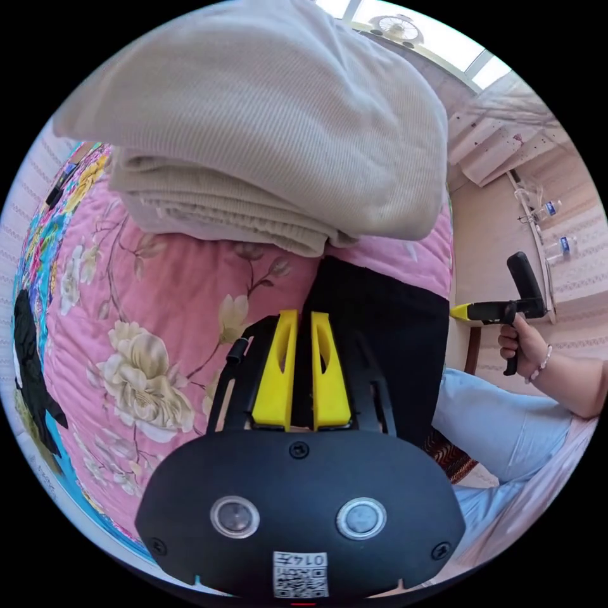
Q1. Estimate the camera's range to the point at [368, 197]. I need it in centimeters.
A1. 12.4 centimeters

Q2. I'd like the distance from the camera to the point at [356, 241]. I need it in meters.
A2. 0.239 meters

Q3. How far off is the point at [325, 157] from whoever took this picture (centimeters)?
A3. 9.6 centimeters

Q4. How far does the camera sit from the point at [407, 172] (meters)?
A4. 0.120 meters

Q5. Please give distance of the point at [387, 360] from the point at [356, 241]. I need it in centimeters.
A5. 18.1 centimeters

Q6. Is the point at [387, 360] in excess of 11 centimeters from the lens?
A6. yes

